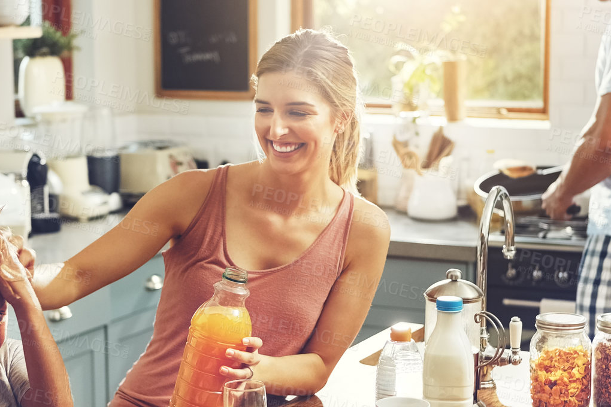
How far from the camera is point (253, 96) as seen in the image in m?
4.43

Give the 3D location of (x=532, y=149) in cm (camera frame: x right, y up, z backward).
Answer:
(89, 21, -401)

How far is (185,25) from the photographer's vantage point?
450cm

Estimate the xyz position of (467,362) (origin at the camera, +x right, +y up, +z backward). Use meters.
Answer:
(0.26, -0.25, -1.63)

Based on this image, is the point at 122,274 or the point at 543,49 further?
the point at 543,49

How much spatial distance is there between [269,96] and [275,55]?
9cm

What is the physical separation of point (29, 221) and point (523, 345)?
165 centimetres

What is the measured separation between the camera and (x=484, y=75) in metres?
4.17

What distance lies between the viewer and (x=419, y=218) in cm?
392

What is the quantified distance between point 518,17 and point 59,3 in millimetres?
1888

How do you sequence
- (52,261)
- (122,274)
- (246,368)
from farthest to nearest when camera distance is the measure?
(52,261) → (122,274) → (246,368)

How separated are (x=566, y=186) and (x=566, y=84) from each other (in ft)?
3.43

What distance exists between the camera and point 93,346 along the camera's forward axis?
128 inches

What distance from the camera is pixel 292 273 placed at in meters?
2.08

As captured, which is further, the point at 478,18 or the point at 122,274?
the point at 478,18

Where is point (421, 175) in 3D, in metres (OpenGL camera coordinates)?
(0.45, 0.11, -3.98)

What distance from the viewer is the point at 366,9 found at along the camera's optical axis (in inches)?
170

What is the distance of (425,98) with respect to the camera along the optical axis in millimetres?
4139

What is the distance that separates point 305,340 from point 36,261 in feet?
4.35

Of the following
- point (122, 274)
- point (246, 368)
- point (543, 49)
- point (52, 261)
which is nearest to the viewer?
point (246, 368)

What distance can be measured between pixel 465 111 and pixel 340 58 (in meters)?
2.05

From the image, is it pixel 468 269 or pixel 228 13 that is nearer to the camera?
pixel 468 269

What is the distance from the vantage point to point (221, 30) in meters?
4.45
